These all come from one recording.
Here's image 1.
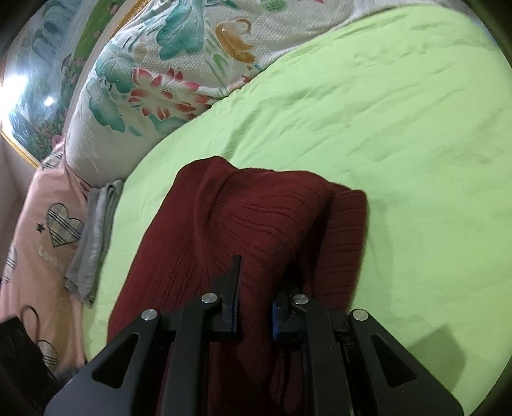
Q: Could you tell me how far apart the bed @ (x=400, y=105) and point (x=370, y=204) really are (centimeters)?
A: 11.8 centimeters
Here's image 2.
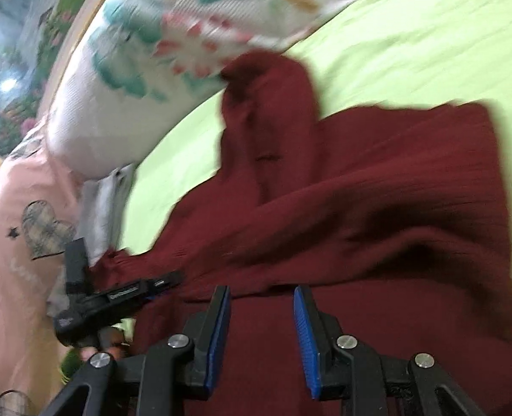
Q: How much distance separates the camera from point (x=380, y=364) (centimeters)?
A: 6.2 centimeters
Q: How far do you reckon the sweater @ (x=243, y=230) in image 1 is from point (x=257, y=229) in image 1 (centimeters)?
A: 1.3 centimeters
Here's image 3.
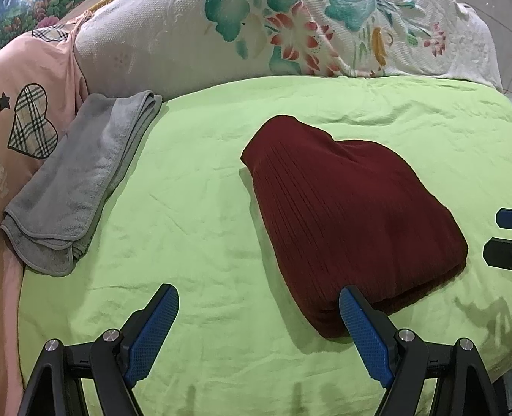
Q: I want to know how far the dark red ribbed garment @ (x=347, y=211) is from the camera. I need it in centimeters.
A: 19.6 centimeters
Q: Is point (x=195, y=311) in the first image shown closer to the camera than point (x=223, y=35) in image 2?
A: yes
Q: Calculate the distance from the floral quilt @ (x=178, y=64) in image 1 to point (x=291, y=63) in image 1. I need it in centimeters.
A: 27.0 centimeters
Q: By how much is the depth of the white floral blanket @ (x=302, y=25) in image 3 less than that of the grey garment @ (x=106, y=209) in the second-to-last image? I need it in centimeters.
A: 18.2 centimeters
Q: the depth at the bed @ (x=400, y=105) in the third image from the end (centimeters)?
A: 13.3 centimeters
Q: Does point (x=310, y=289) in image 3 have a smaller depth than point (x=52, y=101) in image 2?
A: yes
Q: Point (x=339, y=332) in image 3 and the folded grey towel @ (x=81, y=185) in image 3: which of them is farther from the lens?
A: the folded grey towel @ (x=81, y=185) in image 3
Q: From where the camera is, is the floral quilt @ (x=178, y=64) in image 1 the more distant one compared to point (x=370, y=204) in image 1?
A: yes
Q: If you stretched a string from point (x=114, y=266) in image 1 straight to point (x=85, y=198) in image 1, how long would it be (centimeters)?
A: 52.7 centimeters
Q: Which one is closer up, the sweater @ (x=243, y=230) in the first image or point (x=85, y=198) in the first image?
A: the sweater @ (x=243, y=230) in the first image
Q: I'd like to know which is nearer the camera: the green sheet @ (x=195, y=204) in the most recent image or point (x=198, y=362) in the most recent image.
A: point (x=198, y=362) in the most recent image
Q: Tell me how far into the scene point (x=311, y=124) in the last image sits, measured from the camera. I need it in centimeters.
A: 43.7 centimeters
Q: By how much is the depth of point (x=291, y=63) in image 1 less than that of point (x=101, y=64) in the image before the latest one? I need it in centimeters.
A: 17.7 centimeters
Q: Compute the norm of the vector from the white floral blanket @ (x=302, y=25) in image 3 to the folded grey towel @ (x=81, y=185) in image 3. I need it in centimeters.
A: 61.4 centimeters
